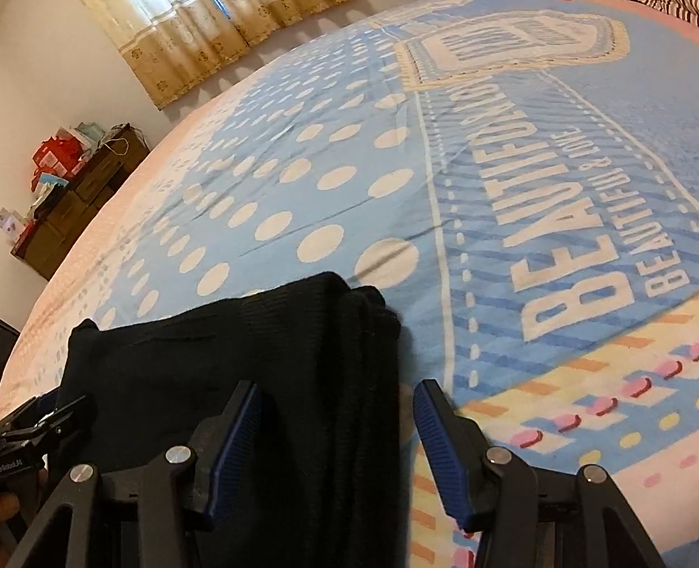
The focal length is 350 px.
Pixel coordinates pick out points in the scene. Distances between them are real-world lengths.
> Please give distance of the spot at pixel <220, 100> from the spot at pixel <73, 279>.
I get 877 mm.
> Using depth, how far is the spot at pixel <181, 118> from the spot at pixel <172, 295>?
Close to 2499 mm.
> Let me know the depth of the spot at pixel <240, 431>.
Close to 87 mm.
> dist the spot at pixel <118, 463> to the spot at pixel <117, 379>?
Somewhere around 57 mm.
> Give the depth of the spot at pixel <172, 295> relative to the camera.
260 mm, roughly.
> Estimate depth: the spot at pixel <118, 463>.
Close to 158 mm.
